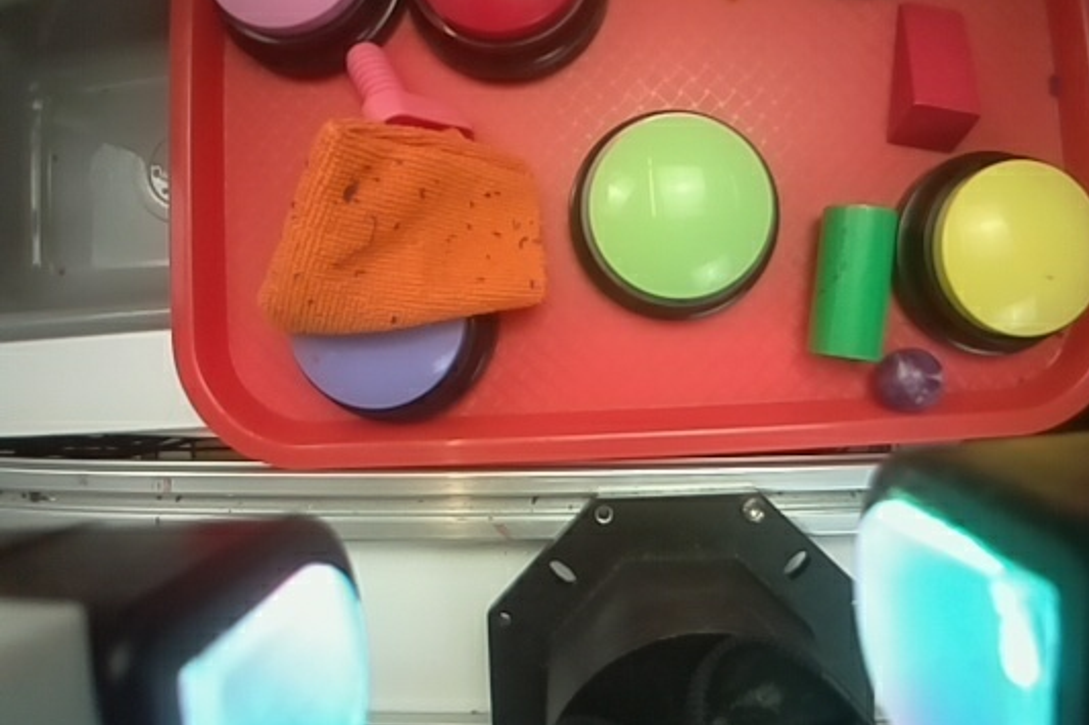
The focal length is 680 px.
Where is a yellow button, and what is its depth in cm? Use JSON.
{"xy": [1016, 246], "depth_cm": 25.6}
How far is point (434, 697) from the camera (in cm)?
29.7
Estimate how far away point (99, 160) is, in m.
0.301
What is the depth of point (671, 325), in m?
0.290
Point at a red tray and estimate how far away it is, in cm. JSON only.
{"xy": [613, 421], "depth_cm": 28.7}
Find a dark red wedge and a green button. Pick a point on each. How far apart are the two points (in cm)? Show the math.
Dark red wedge: pixel (936, 76), depth ~ 27.3 cm
Green button: pixel (677, 209), depth ~ 26.6 cm
Difference across the image ~ 12.3 cm
Depth difference = 27.3 - 26.6 = 0.7 cm
Straight-line distance = sqrt(difference across the image**2 + depth difference**2) = sqrt(12.3**2 + 0.7**2) = 12.3 cm
